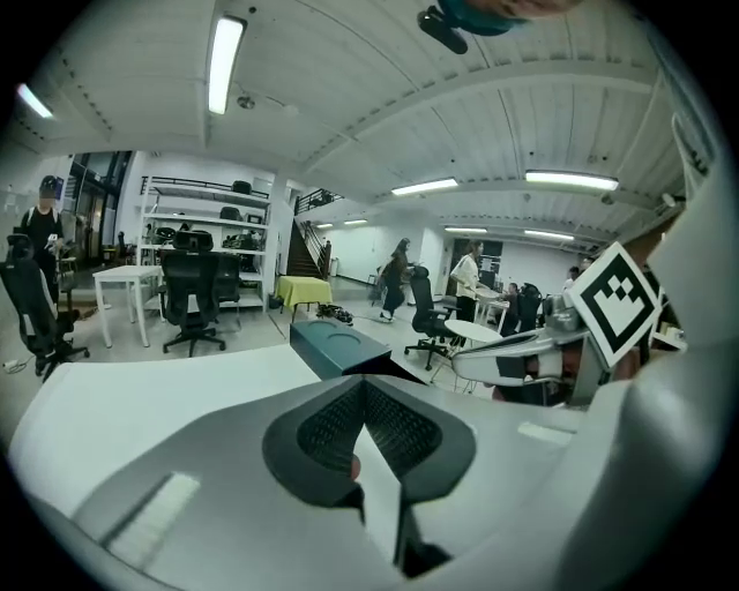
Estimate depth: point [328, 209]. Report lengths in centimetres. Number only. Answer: 584
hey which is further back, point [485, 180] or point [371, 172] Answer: point [371, 172]
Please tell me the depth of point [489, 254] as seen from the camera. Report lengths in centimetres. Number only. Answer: 530
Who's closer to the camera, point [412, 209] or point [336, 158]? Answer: point [336, 158]
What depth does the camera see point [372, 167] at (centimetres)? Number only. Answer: 296
